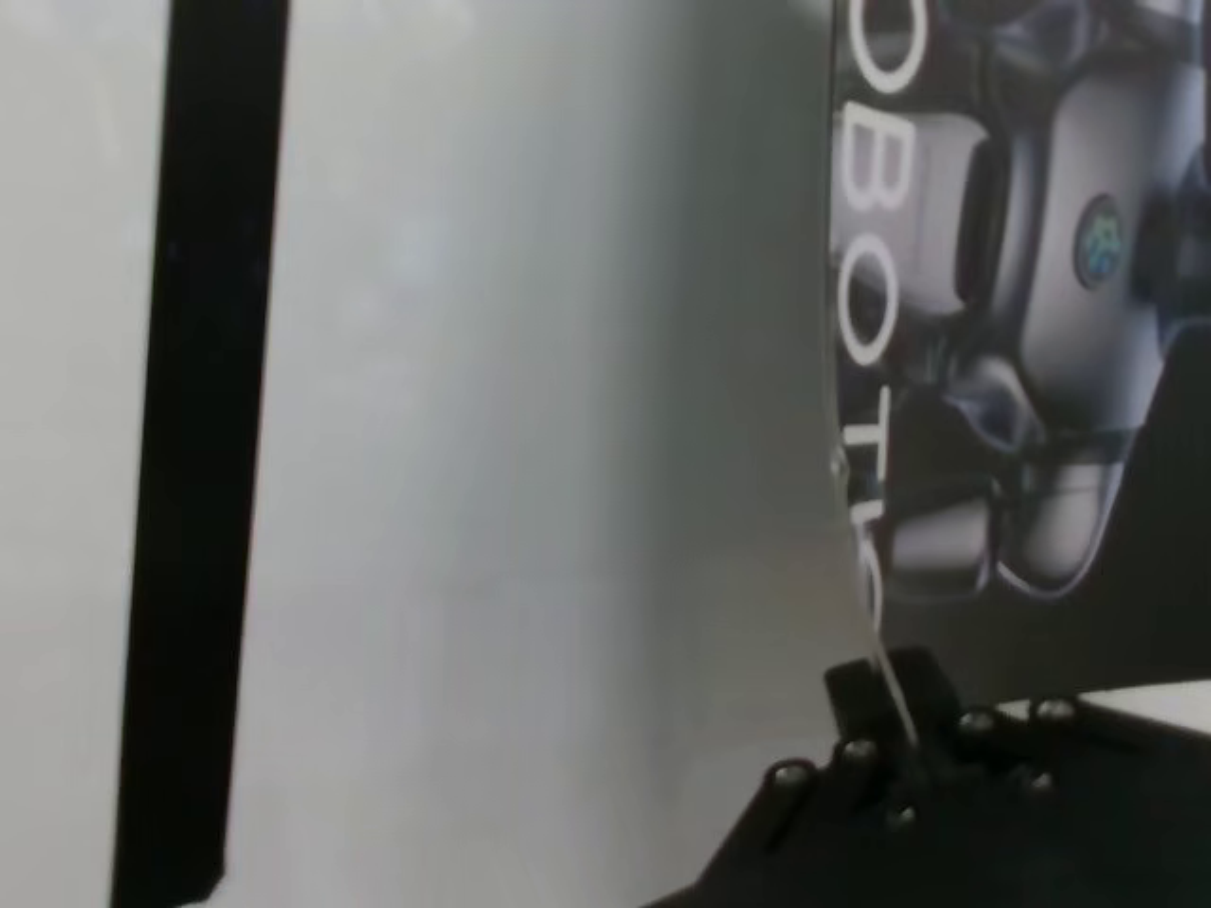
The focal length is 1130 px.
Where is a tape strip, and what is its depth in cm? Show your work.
Pixel: (199, 453)
Endpoints: (143, 450), (256, 457)
Size in pixels = sqrt((256 - 143)^2 + (457 - 450)^2) = 113 px
Real size ≈ 1.6 cm
Distance = focal length * real size / size in pixels = 1130 * 1.6 / 113 = 16.0 cm
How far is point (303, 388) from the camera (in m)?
0.17
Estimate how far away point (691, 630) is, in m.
0.23
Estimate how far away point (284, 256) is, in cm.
16.5
